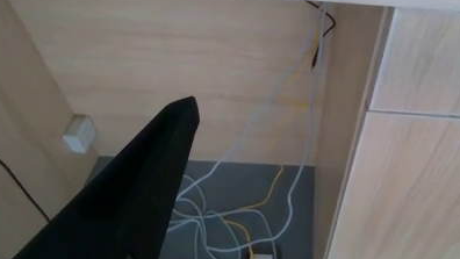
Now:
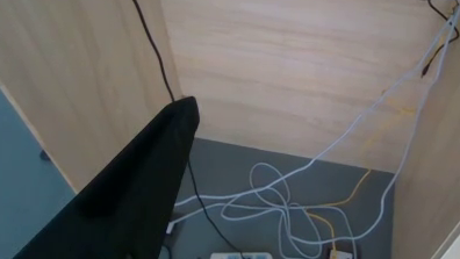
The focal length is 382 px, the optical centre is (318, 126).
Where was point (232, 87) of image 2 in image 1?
[125, 99]
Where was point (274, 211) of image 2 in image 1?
[189, 223]
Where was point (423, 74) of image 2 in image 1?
[313, 65]
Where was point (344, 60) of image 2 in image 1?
[232, 60]
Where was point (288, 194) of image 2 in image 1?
[204, 202]
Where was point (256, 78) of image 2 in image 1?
[146, 87]
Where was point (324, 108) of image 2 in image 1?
[225, 110]
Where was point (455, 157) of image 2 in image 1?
[332, 149]
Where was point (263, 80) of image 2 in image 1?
[154, 89]
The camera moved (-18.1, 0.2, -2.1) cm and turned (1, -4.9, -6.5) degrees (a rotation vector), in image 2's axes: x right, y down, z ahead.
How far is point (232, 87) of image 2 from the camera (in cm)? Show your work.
Match in image 1: (125, 99)
Lens distortion: small
Corrected for the turn = (125, 99) rotated by (-1, 4.9, 6.5) degrees = (168, 88)
Parallax in x = 168 − 232 = -64 px
Pixels from centre = 168 − 318 = -150 px
Depth = (focal length × move right − pixels from centre × move ahead) ÷ parallax = (382 × (-18.1) − (-150) × (-2.1)) ÷ (-64) = (-6914.2 − 315) ÷ (-64) = -7229.2 ÷ (-64) = 113.0 cm
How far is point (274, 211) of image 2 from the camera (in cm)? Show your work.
Match in image 1: (189, 223)
Lens distortion: small
Corrected for the turn = (189, 223) rotated by (-1, 4.9, 6.5) degrees = (214, 214)
Parallax in x = 214 − 274 = -60 px
Pixels from centre = 214 − 318 = -104 px
Depth = (focal length × move right − pixels from centre × move ahead) ÷ parallax = (382 × (-18.1) − (-104) × (-2.1)) ÷ (-60) = (-6914.2 − 218.4) ÷ (-60) = -7132.6 ÷ (-60) = 118.9 cm
